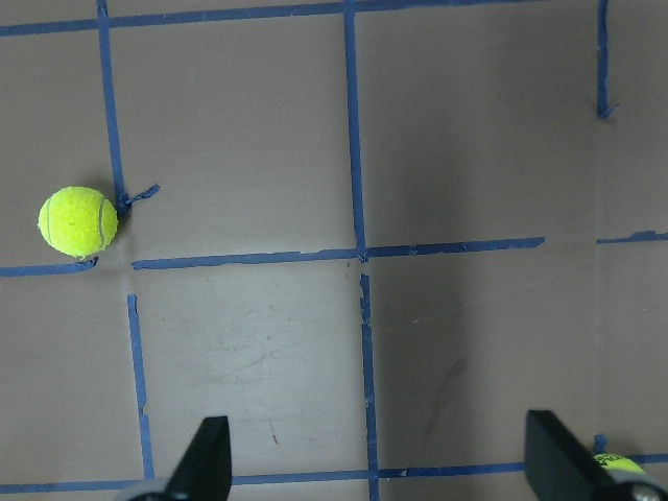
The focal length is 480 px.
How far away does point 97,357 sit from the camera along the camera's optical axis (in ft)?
1.657

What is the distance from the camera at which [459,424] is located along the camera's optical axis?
509 millimetres

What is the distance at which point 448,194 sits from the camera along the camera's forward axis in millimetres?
483

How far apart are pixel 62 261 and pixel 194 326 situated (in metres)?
0.150

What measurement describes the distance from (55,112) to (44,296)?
188 mm

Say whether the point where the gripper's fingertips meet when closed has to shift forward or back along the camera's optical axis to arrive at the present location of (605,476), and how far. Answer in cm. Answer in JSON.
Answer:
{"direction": "back", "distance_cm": 4.9}

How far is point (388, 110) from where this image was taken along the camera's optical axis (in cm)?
47.5

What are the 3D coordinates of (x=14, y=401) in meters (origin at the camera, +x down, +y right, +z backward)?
(0.162, -0.345, -0.511)

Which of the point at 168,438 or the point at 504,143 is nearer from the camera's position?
the point at 504,143

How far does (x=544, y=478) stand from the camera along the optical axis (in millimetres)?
132

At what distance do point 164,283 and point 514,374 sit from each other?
37.4 centimetres

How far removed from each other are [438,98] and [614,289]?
0.264m

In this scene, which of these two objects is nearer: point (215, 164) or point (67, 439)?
point (215, 164)

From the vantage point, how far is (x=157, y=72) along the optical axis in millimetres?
473

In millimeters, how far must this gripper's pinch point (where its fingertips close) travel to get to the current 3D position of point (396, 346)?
346

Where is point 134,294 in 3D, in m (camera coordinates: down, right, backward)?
(0.047, -0.211, -0.497)

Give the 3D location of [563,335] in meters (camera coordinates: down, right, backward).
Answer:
(0.089, 0.232, -0.498)

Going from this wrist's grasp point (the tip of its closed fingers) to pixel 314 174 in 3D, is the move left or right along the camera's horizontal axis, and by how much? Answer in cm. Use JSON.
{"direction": "left", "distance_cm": 3.6}

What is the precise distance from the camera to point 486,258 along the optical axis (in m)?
0.490

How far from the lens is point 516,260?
0.490 metres

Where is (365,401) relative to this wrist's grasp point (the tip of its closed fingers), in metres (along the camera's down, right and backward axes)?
(0.101, 0.017, -0.347)

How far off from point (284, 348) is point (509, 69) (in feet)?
1.174

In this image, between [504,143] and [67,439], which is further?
[67,439]

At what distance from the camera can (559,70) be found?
469 millimetres

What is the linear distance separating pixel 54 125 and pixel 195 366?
0.281 meters
